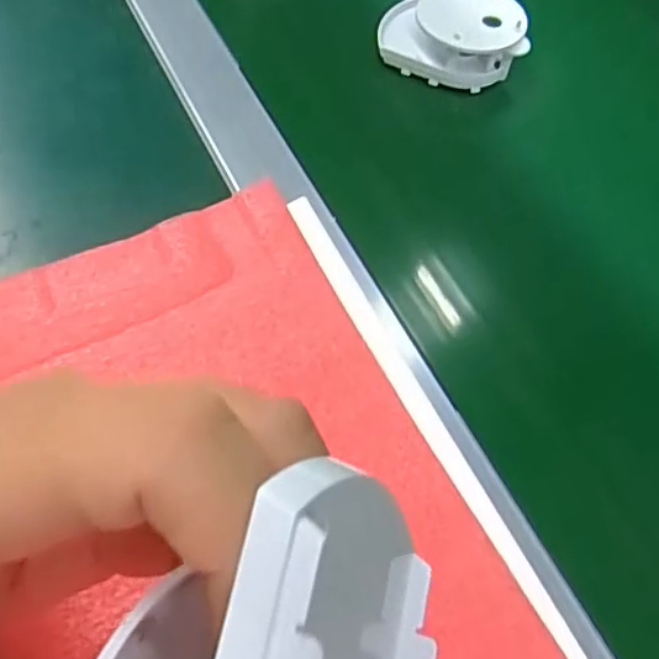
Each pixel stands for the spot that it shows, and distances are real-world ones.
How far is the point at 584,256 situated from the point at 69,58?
2.307 ft

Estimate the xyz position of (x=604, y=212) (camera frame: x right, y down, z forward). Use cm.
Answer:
(33.8, -14.4, 91.5)

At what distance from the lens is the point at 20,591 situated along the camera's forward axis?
0.122 meters

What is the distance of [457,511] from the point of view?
27.8cm

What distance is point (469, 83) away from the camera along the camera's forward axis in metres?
0.433

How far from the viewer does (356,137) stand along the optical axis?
1.087 metres

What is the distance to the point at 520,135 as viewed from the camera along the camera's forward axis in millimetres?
939

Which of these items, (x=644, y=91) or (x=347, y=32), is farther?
(x=347, y=32)

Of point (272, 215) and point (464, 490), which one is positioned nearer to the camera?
point (464, 490)

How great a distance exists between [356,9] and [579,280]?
469mm

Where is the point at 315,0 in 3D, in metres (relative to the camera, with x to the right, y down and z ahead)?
(-0.019, -0.446, 0.973)

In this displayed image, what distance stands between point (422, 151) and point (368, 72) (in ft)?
0.450

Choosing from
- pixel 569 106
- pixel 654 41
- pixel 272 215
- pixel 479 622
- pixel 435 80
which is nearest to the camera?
pixel 479 622

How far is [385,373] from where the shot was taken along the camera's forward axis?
0.305 meters

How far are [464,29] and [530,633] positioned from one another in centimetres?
32.0

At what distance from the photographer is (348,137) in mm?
1091

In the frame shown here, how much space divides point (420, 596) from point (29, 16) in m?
0.441

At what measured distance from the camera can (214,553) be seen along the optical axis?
0.102 meters

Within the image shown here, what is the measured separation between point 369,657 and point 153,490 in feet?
0.226

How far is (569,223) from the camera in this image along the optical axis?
938mm

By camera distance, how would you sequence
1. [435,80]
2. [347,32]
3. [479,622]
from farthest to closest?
[347,32] → [435,80] → [479,622]

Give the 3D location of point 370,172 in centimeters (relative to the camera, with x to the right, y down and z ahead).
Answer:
(6.2, -23.6, 109.2)

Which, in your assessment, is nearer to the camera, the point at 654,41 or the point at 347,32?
the point at 654,41
